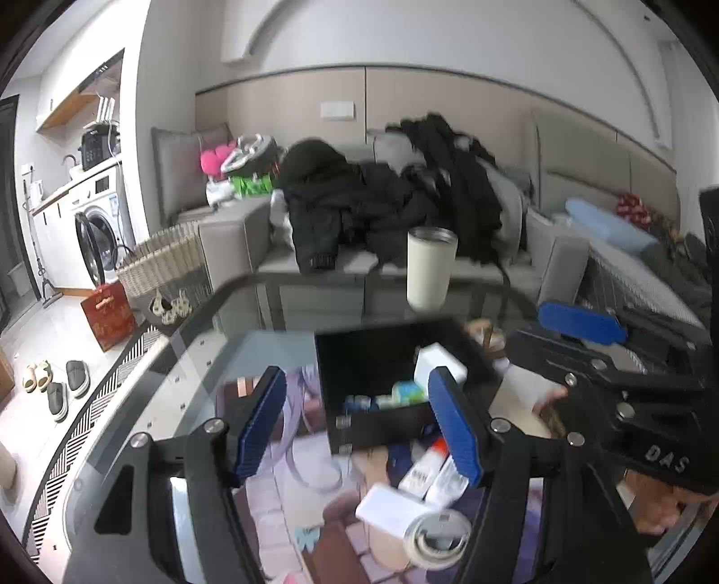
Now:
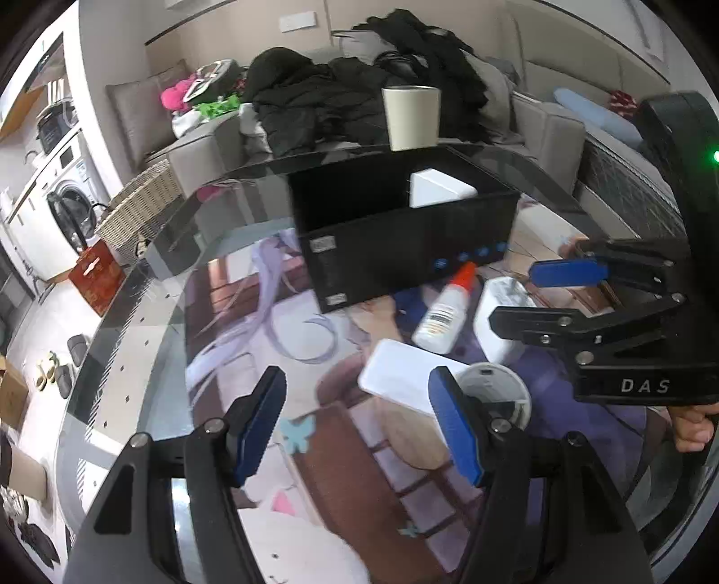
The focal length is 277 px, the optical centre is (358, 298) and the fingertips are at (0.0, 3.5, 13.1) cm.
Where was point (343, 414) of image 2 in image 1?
[341, 530]
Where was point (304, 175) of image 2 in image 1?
[330, 338]
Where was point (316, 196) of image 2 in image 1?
[338, 353]
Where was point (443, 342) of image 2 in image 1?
[419, 492]
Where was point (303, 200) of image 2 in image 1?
[327, 357]
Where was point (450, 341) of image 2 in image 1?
[424, 491]
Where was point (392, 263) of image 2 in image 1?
[392, 430]
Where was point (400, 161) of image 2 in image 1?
[411, 331]
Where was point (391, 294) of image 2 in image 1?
[387, 444]
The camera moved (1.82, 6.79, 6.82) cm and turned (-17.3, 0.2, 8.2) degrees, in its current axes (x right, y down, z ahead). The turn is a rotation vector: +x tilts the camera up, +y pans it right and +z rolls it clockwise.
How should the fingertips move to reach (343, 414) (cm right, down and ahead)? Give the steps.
Match in image 1: (341, 530)
Lens distortion: too large to triangulate
Estimated depth ≈ 15.6 cm
Right of the camera ≈ -0.9 cm
Down from the camera ≈ 7.0 cm
From the fingertips = (right, down, depth) − fingertips = (-0.9, 7.0, 15.6) − (0.0, 3.5, 13.1) = (-0.9, 3.5, 2.5) cm
Would closing now pinch that exact spot? no
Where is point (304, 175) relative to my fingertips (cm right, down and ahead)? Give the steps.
Match in image 1: (330, 338)
Lens distortion: too large to triangulate
Estimated depth ≈ 23.4 cm
Right of the camera ≈ -5.0 cm
Down from the camera ≈ -11.4 cm
From the fingertips = (right, down, depth) − fingertips = (-5.0, -11.4, 23.4) − (0.0, 3.5, 13.1) = (-5.0, -14.9, 10.3) cm
Would closing now pinch that exact spot? no
